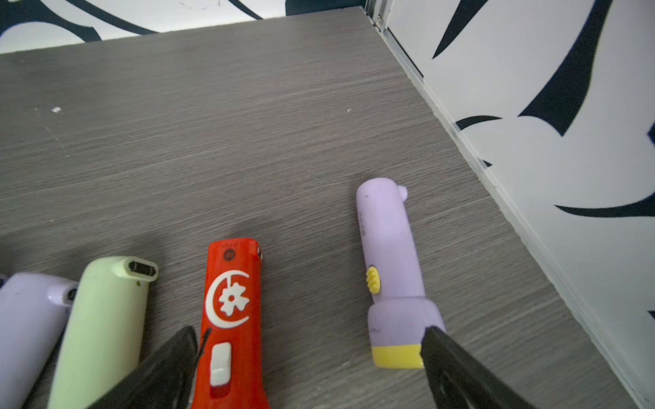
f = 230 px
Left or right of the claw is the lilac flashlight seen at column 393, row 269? right
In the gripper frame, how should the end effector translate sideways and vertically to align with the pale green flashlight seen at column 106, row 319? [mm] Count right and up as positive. (-125, -29)
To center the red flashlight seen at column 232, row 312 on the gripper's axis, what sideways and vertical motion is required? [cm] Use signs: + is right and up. (-5.0, -2.5)
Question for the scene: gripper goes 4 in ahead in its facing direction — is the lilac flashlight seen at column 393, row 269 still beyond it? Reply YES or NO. NO.
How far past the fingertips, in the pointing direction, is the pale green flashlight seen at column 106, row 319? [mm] 30
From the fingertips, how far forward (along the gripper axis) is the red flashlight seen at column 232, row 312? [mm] 32
